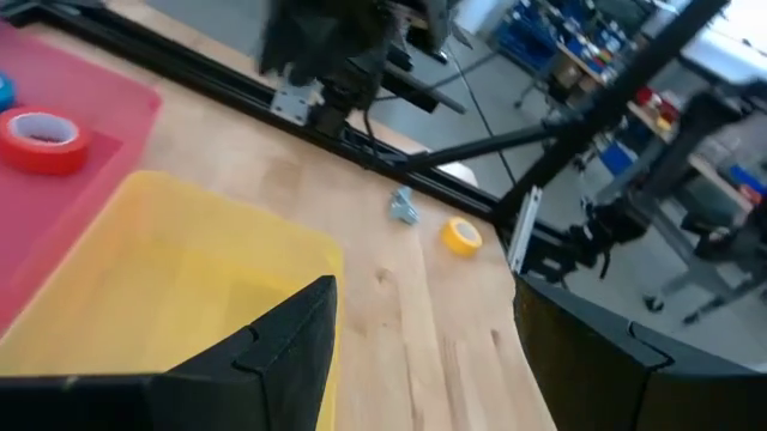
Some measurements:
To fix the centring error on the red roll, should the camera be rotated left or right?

left

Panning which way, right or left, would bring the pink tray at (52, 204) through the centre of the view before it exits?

left

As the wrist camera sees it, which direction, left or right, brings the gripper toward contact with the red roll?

left

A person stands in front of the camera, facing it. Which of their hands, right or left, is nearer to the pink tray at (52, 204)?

right

